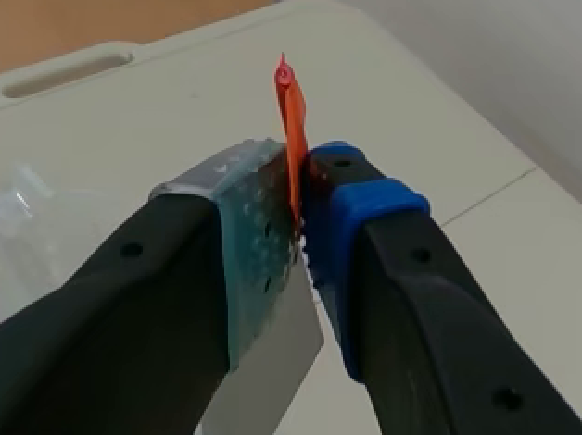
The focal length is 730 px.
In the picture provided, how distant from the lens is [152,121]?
55.5 cm

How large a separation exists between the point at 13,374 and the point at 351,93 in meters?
0.550

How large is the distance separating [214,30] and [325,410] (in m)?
0.342

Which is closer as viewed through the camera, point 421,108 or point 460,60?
point 421,108

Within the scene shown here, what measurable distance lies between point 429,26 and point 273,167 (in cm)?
72.7

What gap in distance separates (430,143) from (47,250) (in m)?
0.303

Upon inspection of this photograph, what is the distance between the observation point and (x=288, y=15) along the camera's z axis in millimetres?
652

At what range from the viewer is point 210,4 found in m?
0.982

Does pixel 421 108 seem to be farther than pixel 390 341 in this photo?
Yes

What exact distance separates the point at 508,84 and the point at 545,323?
336 mm

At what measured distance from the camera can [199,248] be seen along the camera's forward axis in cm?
9.9

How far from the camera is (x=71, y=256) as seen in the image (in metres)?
0.437

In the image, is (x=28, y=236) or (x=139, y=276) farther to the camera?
(x=28, y=236)

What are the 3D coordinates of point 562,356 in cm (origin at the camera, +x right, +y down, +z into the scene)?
(18.2, 9.3, 47.7)

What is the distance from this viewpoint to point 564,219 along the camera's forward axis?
1.798 feet

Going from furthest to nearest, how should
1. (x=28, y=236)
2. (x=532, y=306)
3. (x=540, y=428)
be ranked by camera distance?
1. (x=532, y=306)
2. (x=28, y=236)
3. (x=540, y=428)

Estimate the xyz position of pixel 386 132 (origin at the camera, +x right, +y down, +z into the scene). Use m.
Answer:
(0.078, -0.069, 0.580)

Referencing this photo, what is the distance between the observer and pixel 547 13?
666 mm

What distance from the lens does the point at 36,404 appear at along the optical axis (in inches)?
2.72

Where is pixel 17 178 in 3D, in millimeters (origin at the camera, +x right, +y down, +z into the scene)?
(-182, -27, 507)

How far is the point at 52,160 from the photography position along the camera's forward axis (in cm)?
52.2

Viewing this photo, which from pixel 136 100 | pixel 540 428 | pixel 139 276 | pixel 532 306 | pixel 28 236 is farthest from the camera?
pixel 136 100
